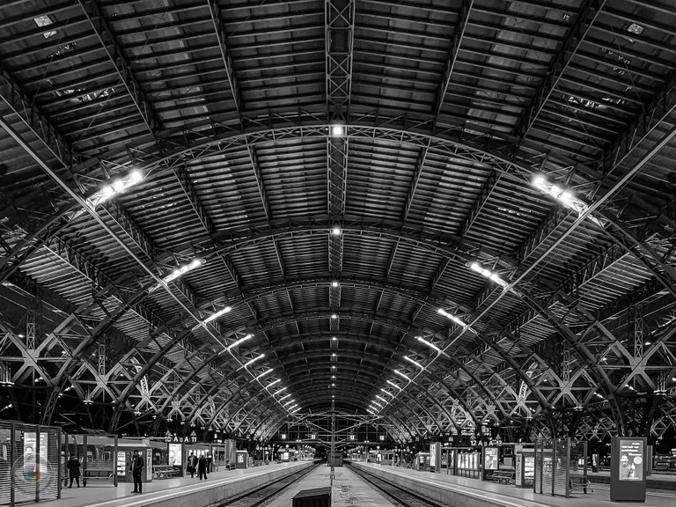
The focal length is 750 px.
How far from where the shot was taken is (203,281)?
2200 inches

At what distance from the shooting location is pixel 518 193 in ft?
125

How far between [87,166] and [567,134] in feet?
68.5

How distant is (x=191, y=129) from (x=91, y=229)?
423 inches

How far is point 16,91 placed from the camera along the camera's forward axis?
27141 millimetres

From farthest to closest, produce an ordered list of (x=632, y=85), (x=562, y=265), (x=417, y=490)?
(x=417, y=490) → (x=562, y=265) → (x=632, y=85)

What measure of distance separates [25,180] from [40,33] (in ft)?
32.9

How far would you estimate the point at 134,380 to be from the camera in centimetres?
5888

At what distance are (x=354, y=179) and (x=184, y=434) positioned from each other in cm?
4668

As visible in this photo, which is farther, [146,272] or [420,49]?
[146,272]

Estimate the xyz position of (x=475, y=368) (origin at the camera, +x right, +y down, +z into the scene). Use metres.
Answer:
(13.96, 11.64, 76.19)

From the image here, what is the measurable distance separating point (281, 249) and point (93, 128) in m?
22.7

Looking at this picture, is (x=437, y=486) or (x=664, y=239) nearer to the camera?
(x=664, y=239)

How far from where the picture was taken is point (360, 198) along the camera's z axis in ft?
148

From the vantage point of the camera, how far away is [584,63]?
27.7m

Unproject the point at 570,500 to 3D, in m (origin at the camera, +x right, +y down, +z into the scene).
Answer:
(10.41, 11.04, 33.62)

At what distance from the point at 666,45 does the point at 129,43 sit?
61.9 ft

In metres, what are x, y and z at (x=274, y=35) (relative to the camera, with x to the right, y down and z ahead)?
(-2.45, -8.37, 28.88)

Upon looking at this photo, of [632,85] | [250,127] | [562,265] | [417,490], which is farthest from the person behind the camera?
[417,490]

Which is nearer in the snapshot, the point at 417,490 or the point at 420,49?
the point at 420,49

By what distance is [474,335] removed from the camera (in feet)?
223

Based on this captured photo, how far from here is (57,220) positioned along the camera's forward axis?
3512 centimetres

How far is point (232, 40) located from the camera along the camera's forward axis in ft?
94.4
